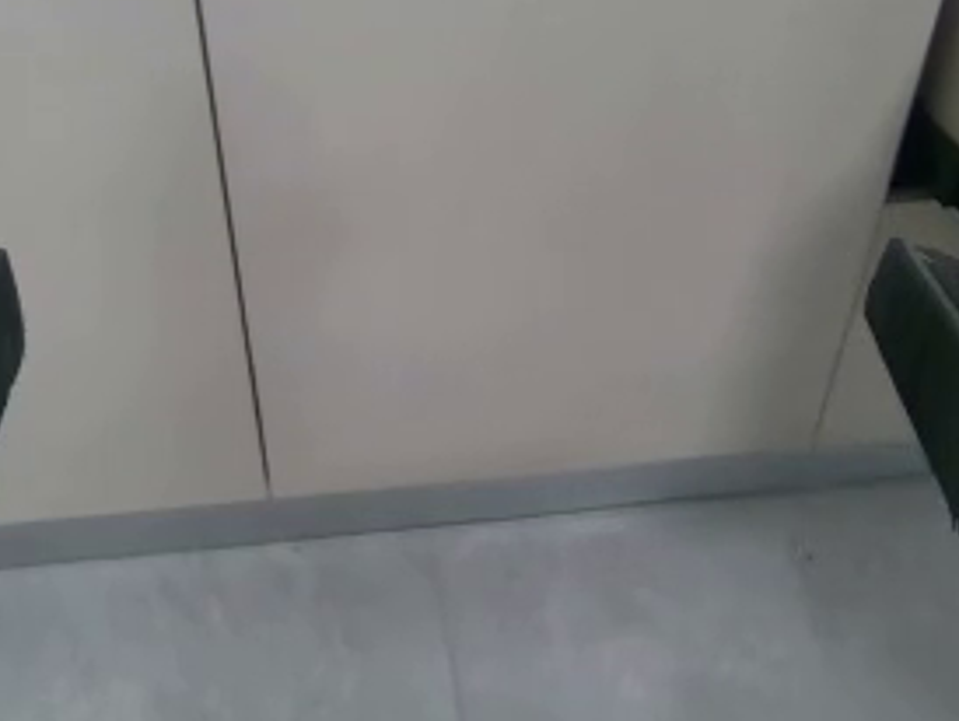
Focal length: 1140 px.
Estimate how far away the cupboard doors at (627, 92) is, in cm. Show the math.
True size ≈ 41.0 cm
Endpoints: (222, 92), (908, 92)
Size in the image = 908 - 222 = 686 px
Depth = focal length * true size / size in the image = 1140 * 41.0 / 686 = 68.1 cm
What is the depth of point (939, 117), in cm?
69.1
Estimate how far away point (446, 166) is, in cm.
68.5
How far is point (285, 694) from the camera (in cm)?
85.6
